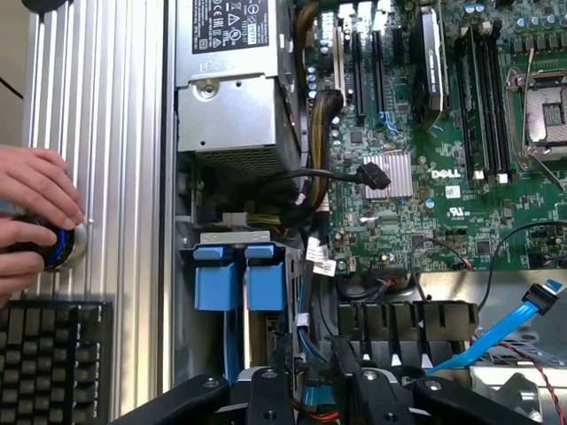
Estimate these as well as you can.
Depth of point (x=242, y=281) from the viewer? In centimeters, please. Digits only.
22.5
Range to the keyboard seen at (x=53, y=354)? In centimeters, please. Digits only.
35.5
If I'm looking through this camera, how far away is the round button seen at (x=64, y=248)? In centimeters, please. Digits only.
37.9
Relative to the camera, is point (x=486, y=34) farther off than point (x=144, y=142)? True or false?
False
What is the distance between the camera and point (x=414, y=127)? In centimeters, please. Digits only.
34.6
